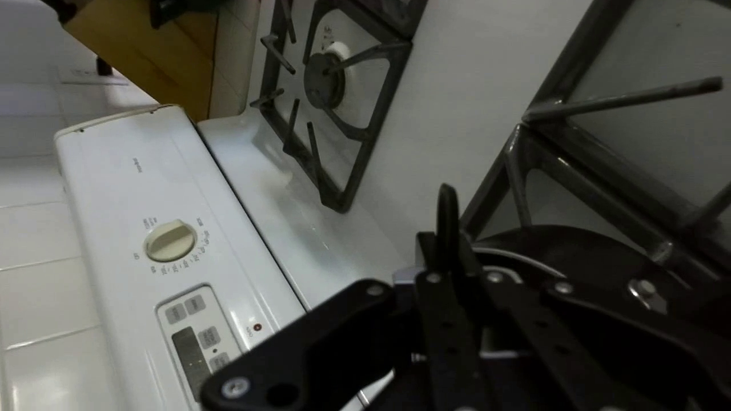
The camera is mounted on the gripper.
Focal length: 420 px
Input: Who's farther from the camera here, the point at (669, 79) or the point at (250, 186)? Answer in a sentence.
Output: Comparing the point at (669, 79) with the point at (250, 186), the object at greater depth is the point at (250, 186).
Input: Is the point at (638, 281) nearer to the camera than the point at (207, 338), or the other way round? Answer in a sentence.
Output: Out of the point at (207, 338) and the point at (638, 281), closest to the camera is the point at (638, 281).
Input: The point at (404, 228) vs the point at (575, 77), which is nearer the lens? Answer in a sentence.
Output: The nearer to the camera, of the point at (404, 228) and the point at (575, 77), is the point at (575, 77).
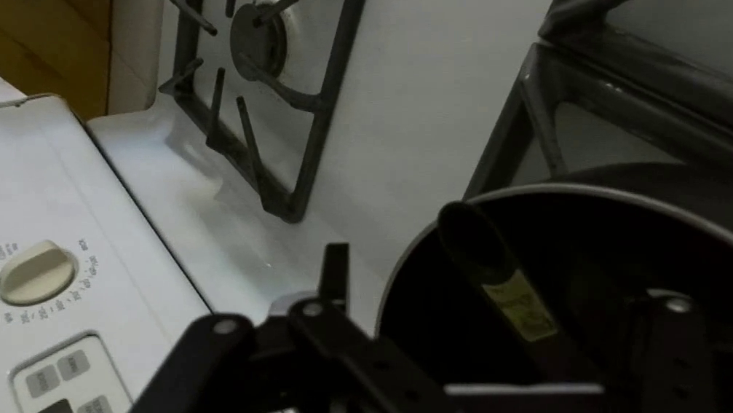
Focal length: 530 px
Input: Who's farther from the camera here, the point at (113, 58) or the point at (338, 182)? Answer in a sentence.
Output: Comparing the point at (113, 58) with the point at (338, 182), the object at greater depth is the point at (113, 58).
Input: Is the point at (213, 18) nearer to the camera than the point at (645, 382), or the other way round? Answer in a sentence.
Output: Out of the point at (645, 382) and the point at (213, 18), closest to the camera is the point at (645, 382).
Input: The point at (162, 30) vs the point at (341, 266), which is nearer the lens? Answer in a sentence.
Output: The nearer to the camera, of the point at (162, 30) and the point at (341, 266), is the point at (341, 266).
